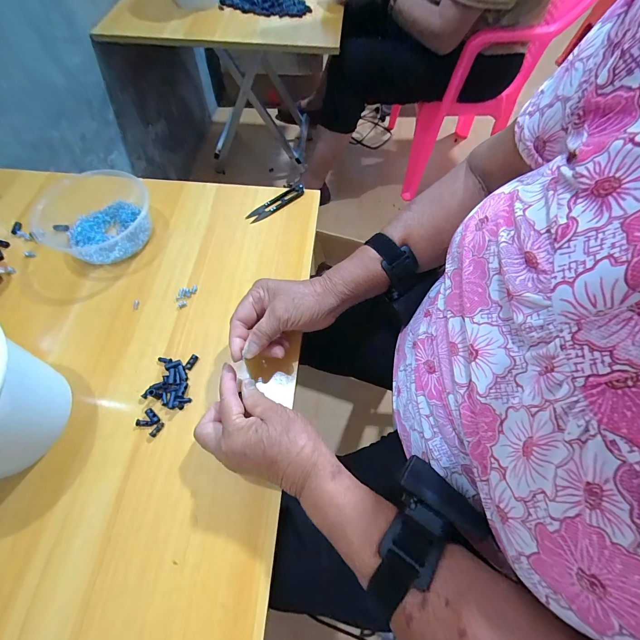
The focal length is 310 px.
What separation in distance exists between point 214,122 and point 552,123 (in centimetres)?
147.5

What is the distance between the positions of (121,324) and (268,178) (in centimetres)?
112.0

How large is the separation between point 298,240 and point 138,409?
1.011 ft

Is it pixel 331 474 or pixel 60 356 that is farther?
pixel 60 356

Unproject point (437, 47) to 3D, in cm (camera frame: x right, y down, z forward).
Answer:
(29.9, -69.5, 79.1)

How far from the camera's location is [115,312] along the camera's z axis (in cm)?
40.2

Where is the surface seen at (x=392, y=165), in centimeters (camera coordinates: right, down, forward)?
(30.1, -64.2, 128.7)

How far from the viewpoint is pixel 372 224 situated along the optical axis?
3.825 ft

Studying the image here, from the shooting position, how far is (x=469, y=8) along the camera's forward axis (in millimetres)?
708

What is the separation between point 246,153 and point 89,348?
1110mm

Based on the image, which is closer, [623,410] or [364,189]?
[623,410]

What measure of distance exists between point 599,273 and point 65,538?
1.528 ft

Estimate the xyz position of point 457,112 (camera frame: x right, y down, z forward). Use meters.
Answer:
(0.421, -0.638, 0.950)

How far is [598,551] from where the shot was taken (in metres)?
0.140

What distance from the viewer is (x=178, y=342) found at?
0.386 m

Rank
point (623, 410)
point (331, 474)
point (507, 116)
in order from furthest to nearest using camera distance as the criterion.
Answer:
point (507, 116), point (331, 474), point (623, 410)

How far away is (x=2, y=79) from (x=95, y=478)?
70.6 cm

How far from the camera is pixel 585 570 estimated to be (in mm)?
145

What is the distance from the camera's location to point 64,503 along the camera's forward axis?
0.309 m

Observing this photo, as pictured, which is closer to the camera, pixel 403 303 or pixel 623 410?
pixel 623 410

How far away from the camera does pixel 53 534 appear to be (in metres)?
0.296

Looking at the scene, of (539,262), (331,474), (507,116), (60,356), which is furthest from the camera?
(507,116)

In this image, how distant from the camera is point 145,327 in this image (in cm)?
39.6
